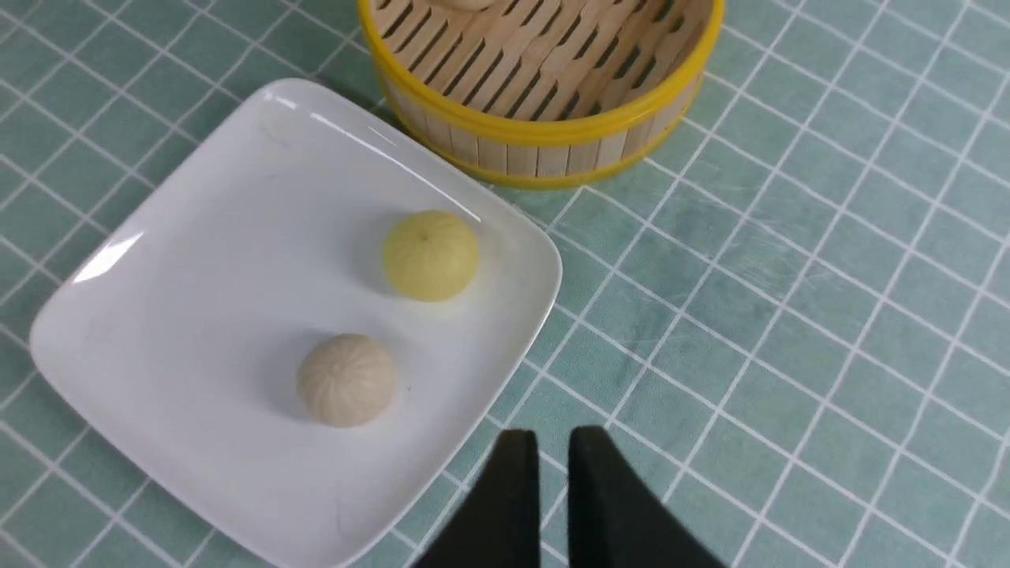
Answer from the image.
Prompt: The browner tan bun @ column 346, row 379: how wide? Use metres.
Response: Looks like 0.051 m.

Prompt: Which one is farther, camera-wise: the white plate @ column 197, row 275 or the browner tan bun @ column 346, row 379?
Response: The white plate is farther.

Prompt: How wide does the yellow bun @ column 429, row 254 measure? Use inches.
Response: It's about 2.2 in across.

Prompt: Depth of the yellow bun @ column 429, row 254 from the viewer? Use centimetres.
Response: Approximately 40.0 cm.

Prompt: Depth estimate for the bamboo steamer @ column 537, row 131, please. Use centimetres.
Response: I'd say 40.8 cm.

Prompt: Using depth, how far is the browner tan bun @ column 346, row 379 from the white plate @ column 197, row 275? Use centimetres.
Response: That's roughly 14.2 cm.

